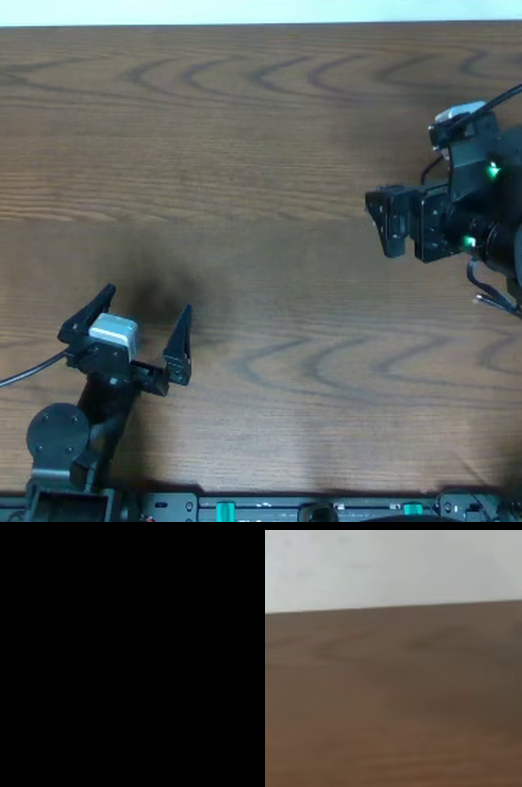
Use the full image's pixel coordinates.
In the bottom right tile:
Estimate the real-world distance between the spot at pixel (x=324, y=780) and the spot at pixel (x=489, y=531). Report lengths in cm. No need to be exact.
41
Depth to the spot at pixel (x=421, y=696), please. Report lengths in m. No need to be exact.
0.52
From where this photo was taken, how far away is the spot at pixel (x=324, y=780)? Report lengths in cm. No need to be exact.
39
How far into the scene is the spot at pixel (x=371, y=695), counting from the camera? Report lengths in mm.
512
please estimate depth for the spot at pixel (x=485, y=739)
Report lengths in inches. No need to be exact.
19
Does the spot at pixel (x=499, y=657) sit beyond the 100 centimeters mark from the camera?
No.
